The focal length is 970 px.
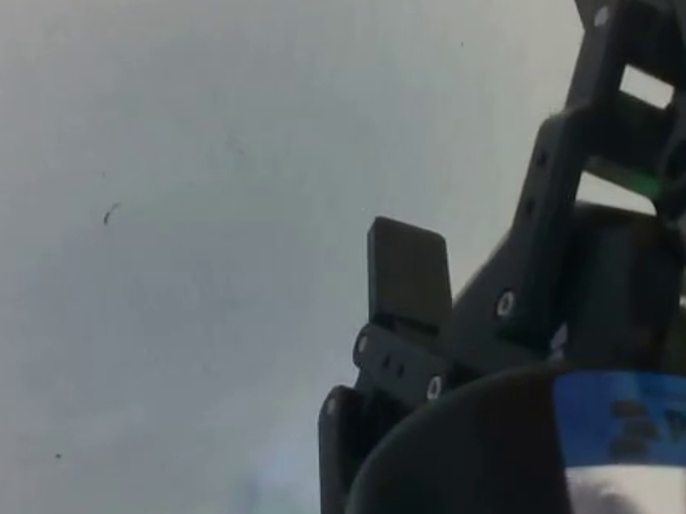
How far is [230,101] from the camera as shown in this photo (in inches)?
17.79

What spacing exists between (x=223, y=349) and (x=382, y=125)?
0.181 metres

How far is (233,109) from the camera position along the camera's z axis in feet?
1.494

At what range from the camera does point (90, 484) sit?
2.156 ft

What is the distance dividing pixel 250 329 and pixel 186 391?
69 millimetres

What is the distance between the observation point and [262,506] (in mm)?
671

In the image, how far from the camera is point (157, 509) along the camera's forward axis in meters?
0.676

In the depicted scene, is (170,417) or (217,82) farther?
(170,417)

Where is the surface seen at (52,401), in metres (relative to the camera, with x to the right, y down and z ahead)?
(-0.175, 0.087, 0.599)

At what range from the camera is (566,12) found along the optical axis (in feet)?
1.378

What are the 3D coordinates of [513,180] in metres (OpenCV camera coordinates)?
(0.085, -0.038, 0.481)

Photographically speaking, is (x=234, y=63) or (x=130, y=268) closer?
(x=234, y=63)

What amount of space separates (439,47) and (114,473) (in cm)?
37.3

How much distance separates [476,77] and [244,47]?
0.106 meters

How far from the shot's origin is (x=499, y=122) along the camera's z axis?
1.505 feet

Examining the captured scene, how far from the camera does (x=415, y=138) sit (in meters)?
0.466

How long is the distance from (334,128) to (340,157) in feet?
0.057

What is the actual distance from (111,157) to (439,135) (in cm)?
15.9

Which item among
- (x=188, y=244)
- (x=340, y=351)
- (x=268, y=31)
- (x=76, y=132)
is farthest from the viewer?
(x=340, y=351)

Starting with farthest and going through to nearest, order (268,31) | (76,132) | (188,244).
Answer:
(188,244)
(76,132)
(268,31)

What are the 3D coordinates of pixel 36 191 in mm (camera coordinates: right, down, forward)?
(-152, -33, 490)

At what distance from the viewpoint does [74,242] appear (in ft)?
1.681
